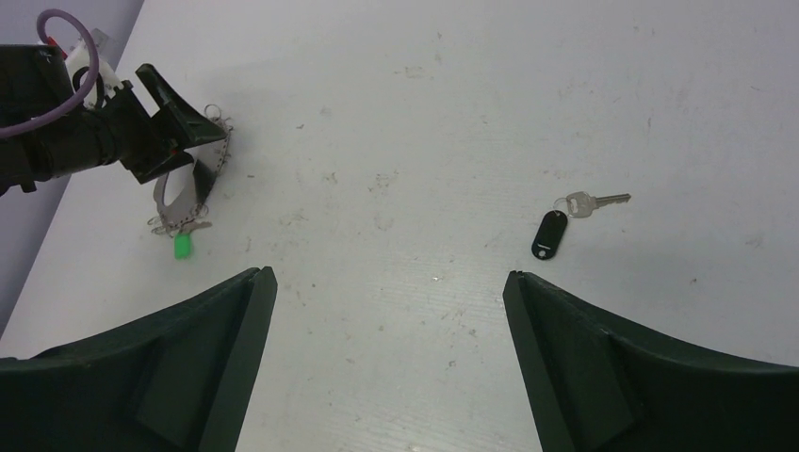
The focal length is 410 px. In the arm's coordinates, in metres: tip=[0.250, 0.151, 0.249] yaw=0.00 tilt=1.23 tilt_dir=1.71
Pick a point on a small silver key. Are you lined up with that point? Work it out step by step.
Small silver key: pixel (580, 202)
Going straight down, the gripper lands at: (495, 329)
Offset right in the picture ≈ 0.086 m
Offset up in the picture ≈ 0.110 m
Picture right, in the arm's axes = (cos(yaw), sin(yaw)) = (cos(0.00), sin(0.00)) = (1.000, 0.000)
Picture up, in the arm's axes = (-sin(yaw), cos(yaw)) = (0.000, 1.000)
Move = offset right · picture right + offset up · picture up = 0.086 · (1.000, 0.000) + 0.110 · (0.000, 1.000) = (0.086, 0.110) m
Goal = tip + move = (0.250, 0.151) + (0.086, 0.110) = (0.336, 0.261) m
Length of the move = √(0.086² + 0.110²) = 0.140 m
Lined up (within 0.02 m)? 0.140 ≥ 0.02, so no
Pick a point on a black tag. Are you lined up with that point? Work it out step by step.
Black tag: pixel (556, 220)
Going straight down, the gripper lands at: (495, 329)
Offset right in the picture ≈ 0.062 m
Offset up in the picture ≈ 0.094 m
Picture right, in the arm's axes = (cos(yaw), sin(yaw)) = (cos(0.00), sin(0.00)) = (1.000, 0.000)
Picture up, in the arm's axes = (-sin(yaw), cos(yaw)) = (0.000, 1.000)
Move = offset right · picture right + offset up · picture up = 0.062 · (1.000, 0.000) + 0.094 · (0.000, 1.000) = (0.062, 0.094) m
Goal = tip + move = (0.250, 0.151) + (0.062, 0.094) = (0.312, 0.245) m
Length of the move = √(0.062² + 0.094²) = 0.113 m
Lined up (within 0.02 m)? 0.113 ≥ 0.02, so no
